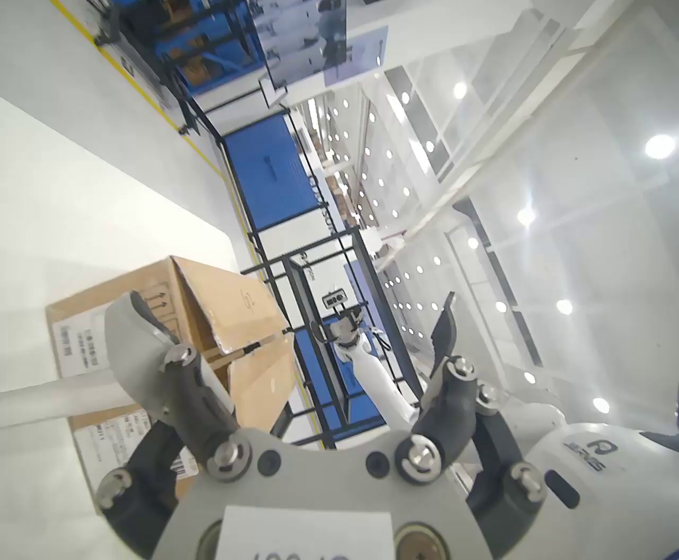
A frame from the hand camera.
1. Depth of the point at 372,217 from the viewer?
about 566 cm
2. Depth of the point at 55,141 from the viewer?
about 34 cm
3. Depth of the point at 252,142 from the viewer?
about 348 cm
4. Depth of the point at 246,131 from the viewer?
about 351 cm
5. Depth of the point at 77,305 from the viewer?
about 25 cm
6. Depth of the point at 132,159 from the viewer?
about 160 cm
